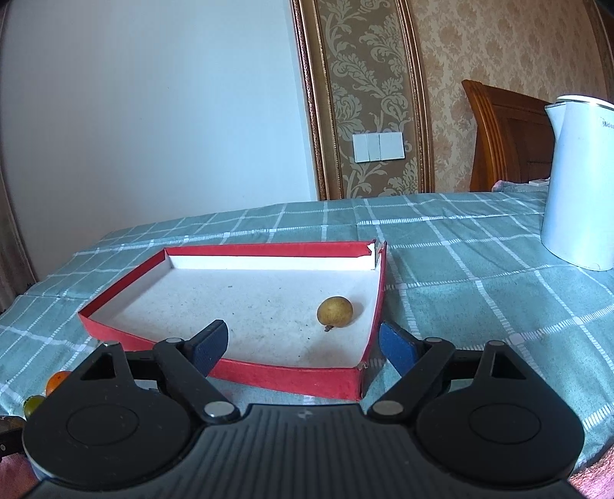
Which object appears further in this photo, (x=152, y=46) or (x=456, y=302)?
(x=152, y=46)

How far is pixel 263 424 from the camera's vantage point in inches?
2.01

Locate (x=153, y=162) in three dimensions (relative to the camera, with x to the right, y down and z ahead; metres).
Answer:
(-0.486, -0.302, 0.799)

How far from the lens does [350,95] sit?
74.5 cm

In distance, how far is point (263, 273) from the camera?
349mm

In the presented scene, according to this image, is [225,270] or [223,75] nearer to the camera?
[225,270]

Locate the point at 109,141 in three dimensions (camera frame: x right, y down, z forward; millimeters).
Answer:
(-647, -379, 737)

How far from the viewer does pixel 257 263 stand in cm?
35.9

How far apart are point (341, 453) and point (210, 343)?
0.080 meters

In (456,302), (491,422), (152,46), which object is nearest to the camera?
(491,422)

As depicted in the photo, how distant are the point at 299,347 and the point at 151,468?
0.199 meters

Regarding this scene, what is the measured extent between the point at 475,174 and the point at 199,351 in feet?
3.685

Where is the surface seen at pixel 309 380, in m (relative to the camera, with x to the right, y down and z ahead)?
(0.003, 0.078, 0.169)

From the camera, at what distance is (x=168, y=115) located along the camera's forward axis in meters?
0.751

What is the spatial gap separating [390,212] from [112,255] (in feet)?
1.871

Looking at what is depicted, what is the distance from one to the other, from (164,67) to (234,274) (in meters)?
0.785

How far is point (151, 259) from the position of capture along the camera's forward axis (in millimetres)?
374

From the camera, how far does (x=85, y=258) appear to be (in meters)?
0.526

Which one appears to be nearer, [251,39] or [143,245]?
[143,245]

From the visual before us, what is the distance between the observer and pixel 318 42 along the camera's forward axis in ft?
2.166

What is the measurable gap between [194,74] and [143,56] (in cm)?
20.7

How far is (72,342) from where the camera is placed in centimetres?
25.0

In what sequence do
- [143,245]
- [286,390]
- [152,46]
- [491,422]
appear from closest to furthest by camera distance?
[491,422]
[286,390]
[143,245]
[152,46]
